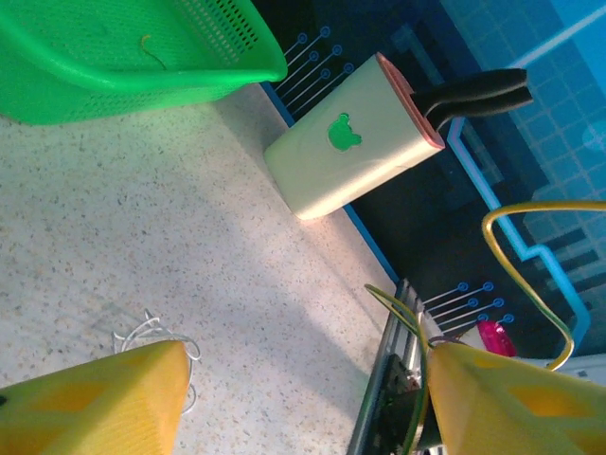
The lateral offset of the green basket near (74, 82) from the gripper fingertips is 0.14 meters to the left.
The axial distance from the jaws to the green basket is 0.16 meters.
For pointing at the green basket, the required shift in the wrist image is up.
